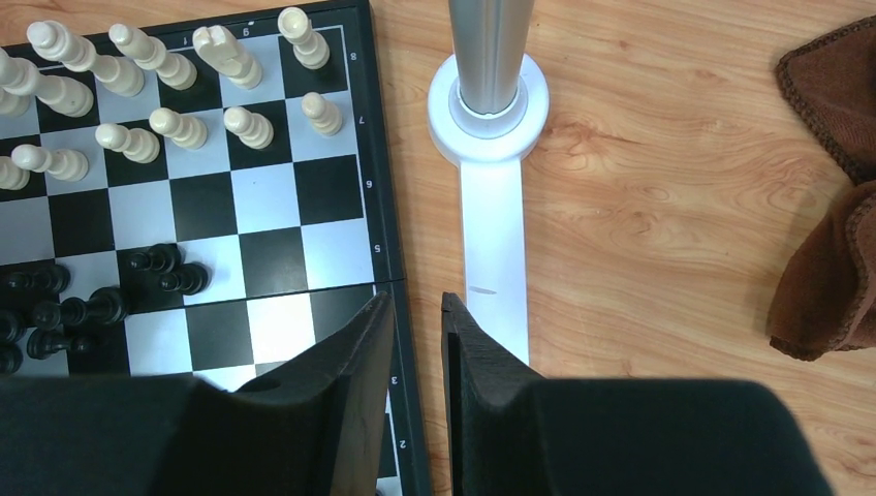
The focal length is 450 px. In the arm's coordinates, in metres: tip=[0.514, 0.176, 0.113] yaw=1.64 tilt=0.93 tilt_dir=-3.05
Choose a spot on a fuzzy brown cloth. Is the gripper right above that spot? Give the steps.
Fuzzy brown cloth: at (822, 312)
Spot straight below the gripper: (427, 293)
Gap right in the image ≈ 0.186 m
Gap up in the image ≈ -0.008 m
Image right, in the arm's axes = (cos(yaw), sin(yaw)) = (cos(1.64), sin(1.64)) = (-0.069, 0.998)
Image up, in the arm's axes = (-sin(yaw), cos(yaw)) = (-0.998, -0.069)
Move = gap right × image right + gap up × image up = 0.186 × (-0.069, 0.998) + (-0.008) × (-0.998, -0.069) = (-0.005, 0.186) m
New position = tip + move = (0.514, 0.176) + (-0.005, 0.186) = (0.509, 0.362) m
Distance to move = √((-0.005)² + 0.186²) = 0.186 m
Lined up (within 0.02 m)? 0.186 ≥ 0.02, so no
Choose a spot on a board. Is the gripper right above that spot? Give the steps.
Board: at (278, 212)
Spot straight below the gripper: (427, 293)
Gap right in the image ≈ -0.072 m
Gap up in the image ≈ 0.040 m
Image right, in the arm's axes = (cos(yaw), sin(yaw)) = (cos(1.64), sin(1.64)) = (-0.069, 0.998)
Image up, in the arm's axes = (-sin(yaw), cos(yaw)) = (-0.998, -0.069)
Move = gap right × image right + gap up × image up = -0.072 × (-0.069, 0.998) + 0.040 × (-0.998, -0.069) = (-0.035, -0.075) m
New position = tip + move = (0.514, 0.176) + (-0.035, -0.075) = (0.479, 0.101) m
Distance to move = √((-0.035)² + (-0.075)²) = 0.083 m
Lined up (within 0.02 m)? 0.083 ≥ 0.02, so no
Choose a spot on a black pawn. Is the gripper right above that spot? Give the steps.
Black pawn: at (187, 281)
Spot straight below the gripper: (427, 293)
Gap right in the image ≈ -0.112 m
Gap up in the image ≈ 0.006 m
Image right, in the arm's axes = (cos(yaw), sin(yaw)) = (cos(1.64), sin(1.64)) = (-0.069, 0.998)
Image up, in the arm's axes = (-sin(yaw), cos(yaw)) = (-0.998, -0.069)
Move = gap right × image right + gap up × image up = -0.112 × (-0.069, 0.998) + 0.006 × (-0.998, -0.069) = (0.002, -0.112) m
New position = tip + move = (0.514, 0.176) + (0.002, -0.112) = (0.516, 0.064) m
Distance to move = √(0.002² + (-0.112)²) = 0.112 m
Lined up (within 0.02 m)? 0.112 ≥ 0.02, so no
